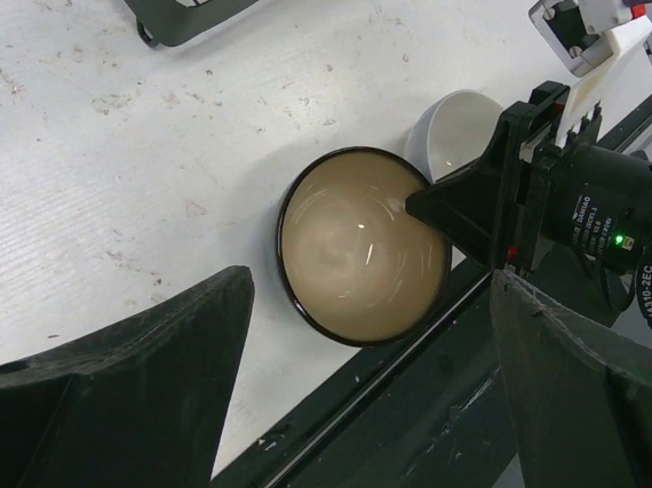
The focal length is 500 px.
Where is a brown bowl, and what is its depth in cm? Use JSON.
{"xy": [364, 260], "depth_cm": 34.7}
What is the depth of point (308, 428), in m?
0.34
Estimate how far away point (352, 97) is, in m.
0.40
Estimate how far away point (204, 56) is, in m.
0.33
